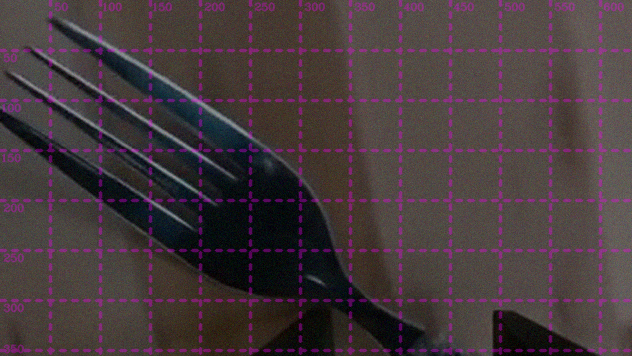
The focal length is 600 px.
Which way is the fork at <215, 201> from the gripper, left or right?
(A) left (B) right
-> A
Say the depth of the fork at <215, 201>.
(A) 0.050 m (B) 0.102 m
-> B
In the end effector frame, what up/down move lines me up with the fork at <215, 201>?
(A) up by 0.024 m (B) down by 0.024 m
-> A
